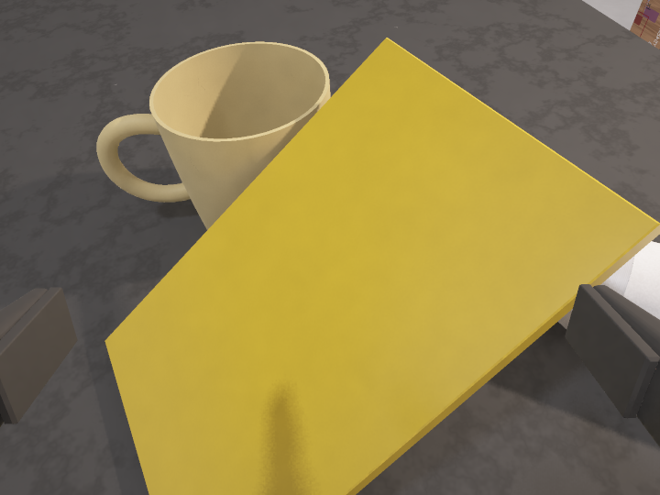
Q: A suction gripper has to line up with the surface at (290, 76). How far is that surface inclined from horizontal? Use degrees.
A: 89°
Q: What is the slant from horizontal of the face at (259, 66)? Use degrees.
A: 89°
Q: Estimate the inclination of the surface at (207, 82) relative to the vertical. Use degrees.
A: 1°
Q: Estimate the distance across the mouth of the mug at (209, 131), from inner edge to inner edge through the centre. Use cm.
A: 8.3 centimeters
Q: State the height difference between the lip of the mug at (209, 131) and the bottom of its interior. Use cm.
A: 7.2 centimeters
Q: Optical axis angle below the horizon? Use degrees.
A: 50°
